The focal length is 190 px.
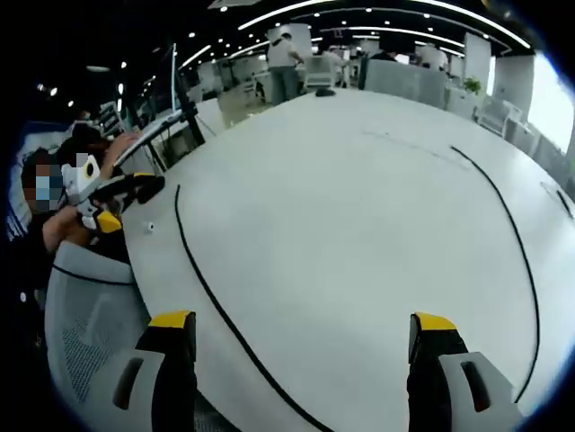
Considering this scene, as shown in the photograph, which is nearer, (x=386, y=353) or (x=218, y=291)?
(x=386, y=353)

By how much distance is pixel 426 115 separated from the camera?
0.509 meters

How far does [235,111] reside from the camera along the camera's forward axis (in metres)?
3.590

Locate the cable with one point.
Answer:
(216,305)

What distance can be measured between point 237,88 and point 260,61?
4.085 feet

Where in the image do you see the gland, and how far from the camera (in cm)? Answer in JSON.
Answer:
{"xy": [150, 227], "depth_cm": 31.3}

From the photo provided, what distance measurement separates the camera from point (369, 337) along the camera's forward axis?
0.484 ft

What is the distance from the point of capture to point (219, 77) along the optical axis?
4.117 meters

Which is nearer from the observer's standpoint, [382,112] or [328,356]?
[328,356]

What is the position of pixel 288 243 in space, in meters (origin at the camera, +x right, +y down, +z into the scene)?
(-0.006, 0.026, 0.239)

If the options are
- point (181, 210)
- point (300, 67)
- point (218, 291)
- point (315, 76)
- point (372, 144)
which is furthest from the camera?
point (300, 67)

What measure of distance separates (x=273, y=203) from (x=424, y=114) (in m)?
0.692

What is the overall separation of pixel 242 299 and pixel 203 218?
0.553 ft

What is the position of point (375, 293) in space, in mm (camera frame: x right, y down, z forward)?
(85, 74, 176)

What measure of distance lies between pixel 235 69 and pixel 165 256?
20.502ft

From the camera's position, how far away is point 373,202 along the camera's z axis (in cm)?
26.0

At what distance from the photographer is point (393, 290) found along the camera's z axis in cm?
17.4

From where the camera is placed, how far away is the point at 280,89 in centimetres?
296.4

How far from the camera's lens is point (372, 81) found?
2.587ft
